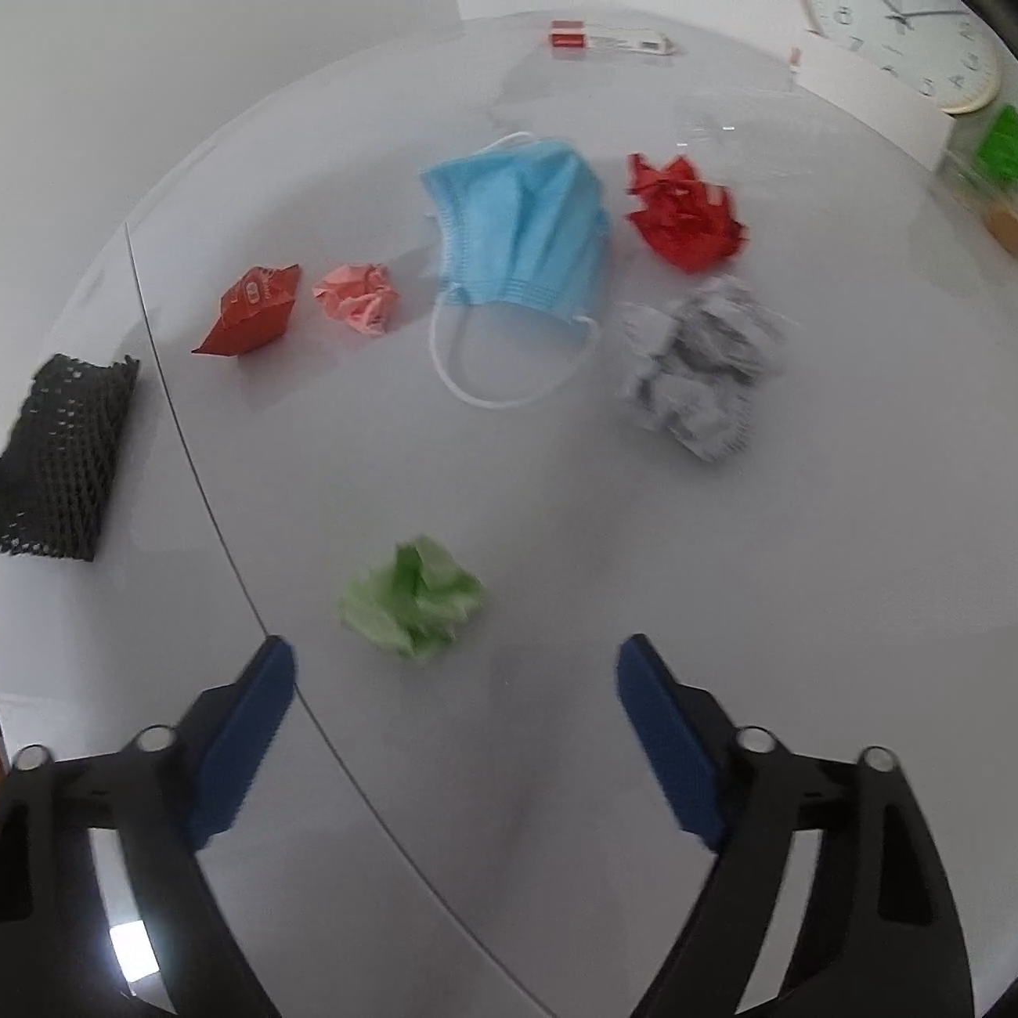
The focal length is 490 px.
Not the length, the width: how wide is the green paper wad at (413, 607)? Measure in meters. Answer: Approximately 0.036m.
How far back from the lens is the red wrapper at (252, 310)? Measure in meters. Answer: Depth: 0.208m.
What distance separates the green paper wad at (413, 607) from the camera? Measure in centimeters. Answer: I'd say 14.8cm.
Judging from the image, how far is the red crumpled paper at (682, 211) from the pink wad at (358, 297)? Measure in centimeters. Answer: About 15.2cm.
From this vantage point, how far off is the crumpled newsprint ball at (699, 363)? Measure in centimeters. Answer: 14.3cm or so.
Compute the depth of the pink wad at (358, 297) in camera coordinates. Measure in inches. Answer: I'd estimate 7.7in.
